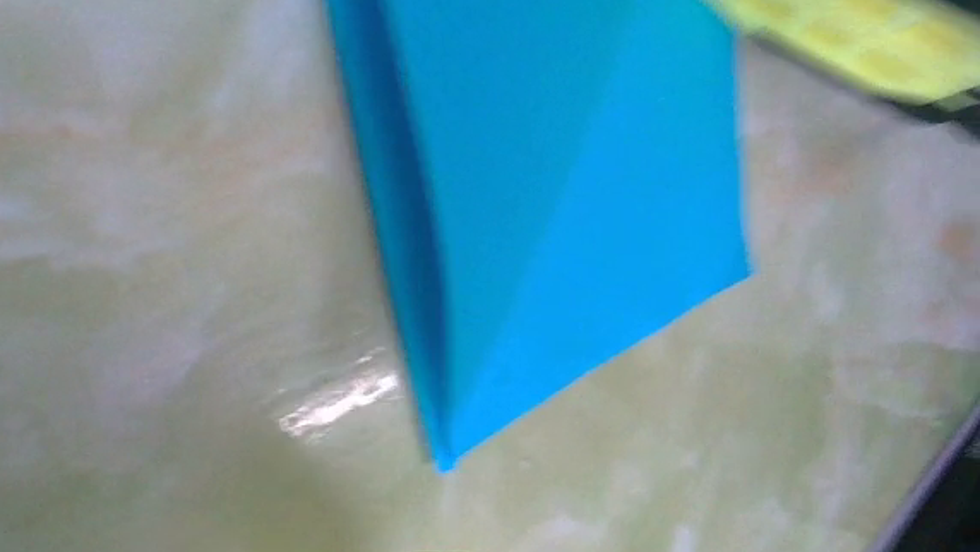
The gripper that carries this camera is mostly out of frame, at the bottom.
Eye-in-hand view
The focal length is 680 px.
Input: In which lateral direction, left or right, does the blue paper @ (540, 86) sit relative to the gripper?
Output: right
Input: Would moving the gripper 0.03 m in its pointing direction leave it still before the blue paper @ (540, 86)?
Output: Yes.
